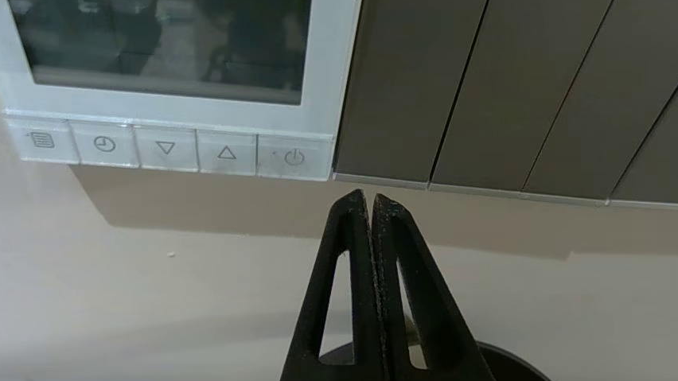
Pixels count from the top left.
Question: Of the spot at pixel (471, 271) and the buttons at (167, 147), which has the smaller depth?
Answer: The buttons at (167, 147)

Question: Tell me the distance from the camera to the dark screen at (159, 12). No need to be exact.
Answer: ~11 cm

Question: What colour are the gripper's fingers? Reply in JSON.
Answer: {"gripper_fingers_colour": "black"}

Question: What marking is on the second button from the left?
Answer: It has a clock symbol, a circle with hands inside.

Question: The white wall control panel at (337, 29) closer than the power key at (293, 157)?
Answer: Yes

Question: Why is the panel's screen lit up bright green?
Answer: The screen isn't lit up green; it's dark and shows only reflections.

